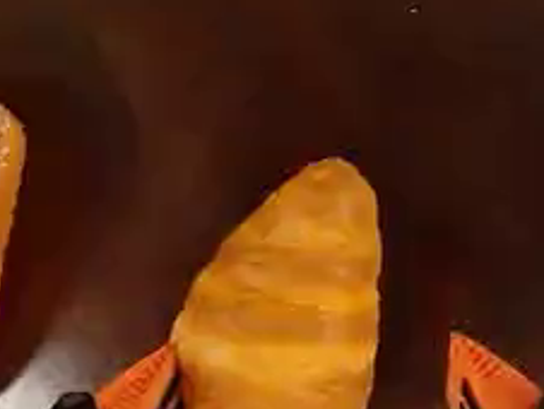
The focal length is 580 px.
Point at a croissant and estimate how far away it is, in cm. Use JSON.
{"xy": [275, 338], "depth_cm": 16.1}
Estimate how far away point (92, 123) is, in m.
0.182
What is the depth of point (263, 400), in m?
0.163
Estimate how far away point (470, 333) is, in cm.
20.4
